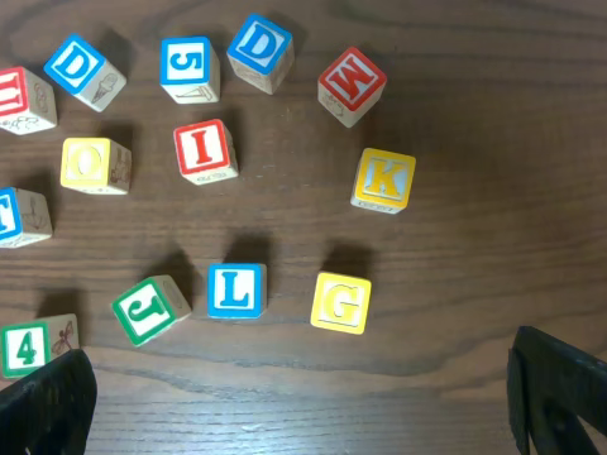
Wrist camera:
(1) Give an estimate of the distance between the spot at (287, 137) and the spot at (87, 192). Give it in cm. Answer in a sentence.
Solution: The actual distance between the spot at (287, 137) and the spot at (87, 192) is close to 13.6 centimetres.
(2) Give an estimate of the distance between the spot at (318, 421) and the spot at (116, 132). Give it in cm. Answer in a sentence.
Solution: The actual distance between the spot at (318, 421) and the spot at (116, 132) is close to 23.0 centimetres.
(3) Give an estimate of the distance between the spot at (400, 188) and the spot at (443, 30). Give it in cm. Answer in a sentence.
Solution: The actual distance between the spot at (400, 188) and the spot at (443, 30) is close to 12.2 centimetres.
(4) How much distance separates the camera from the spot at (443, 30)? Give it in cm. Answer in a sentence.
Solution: From the viewpoint of this photo, the spot at (443, 30) is 27.3 centimetres away.
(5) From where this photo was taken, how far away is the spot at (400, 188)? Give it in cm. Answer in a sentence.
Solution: The camera sees the spot at (400, 188) at a depth of 23.4 centimetres.
